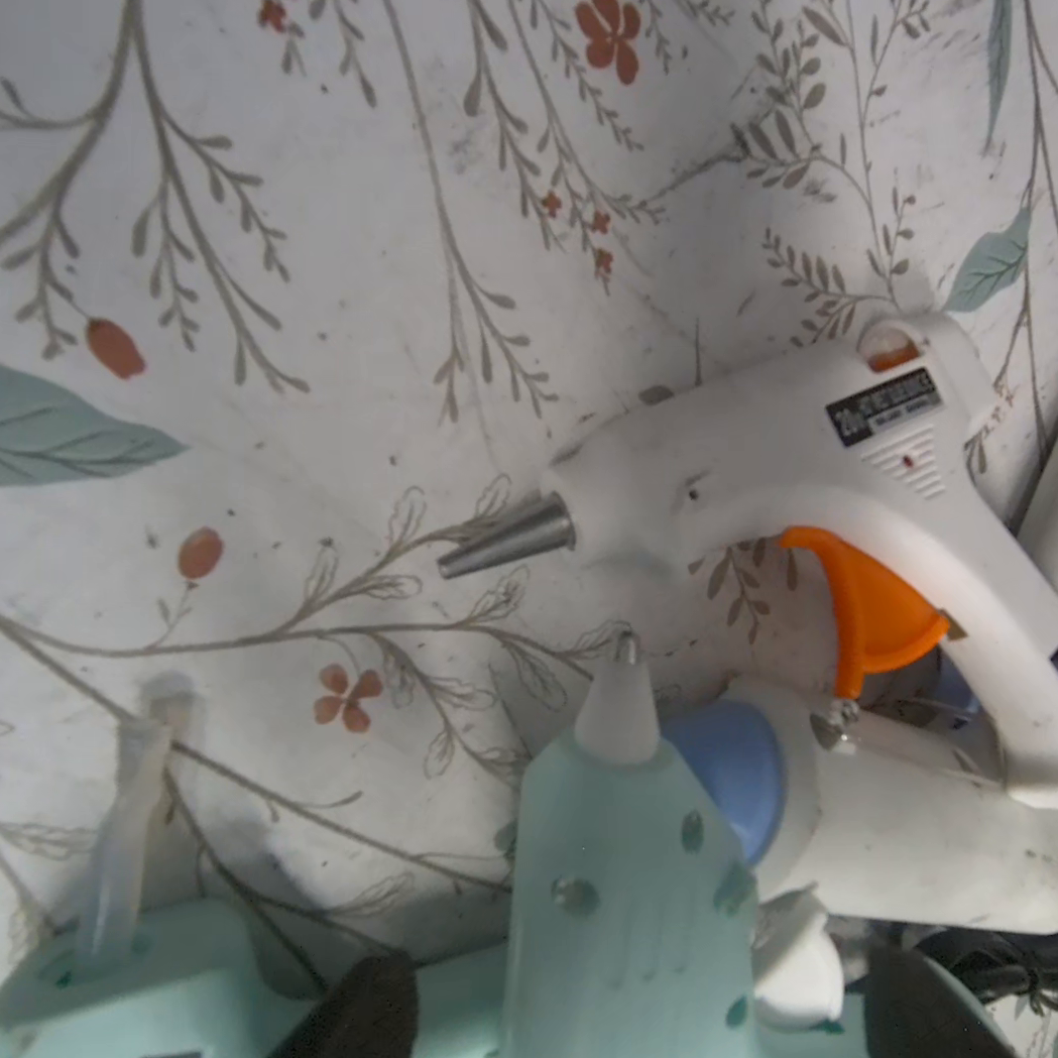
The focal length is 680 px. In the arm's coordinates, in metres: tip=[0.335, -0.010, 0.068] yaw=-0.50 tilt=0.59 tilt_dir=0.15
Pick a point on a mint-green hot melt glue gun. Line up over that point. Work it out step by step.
Mint-green hot melt glue gun: at (627, 943)
Where the gripper would land: (630, 985)
Error right in the picture ≈ 0.000 m
Error up in the picture ≈ 0.007 m
Picture right, in the arm's axes = (cos(yaw), sin(yaw)) = (cos(-0.50), sin(-0.50)) = (0.878, -0.479)
Picture up, in the arm's axes = (-sin(yaw), cos(yaw)) = (0.479, 0.878)
Move = error right × picture right + error up × picture up = 0.000 × (0.878, -0.479) + 0.007 × (0.479, 0.878) = (0.003, 0.006) m
New position = tip + move = (0.335, -0.010) + (0.003, 0.006) = (0.338, -0.004) m
Length of the move = √(0.003² + 0.006²) = 0.007 m
Lined up already (within 0.02 m)? 0.007 < 0.02, so yes
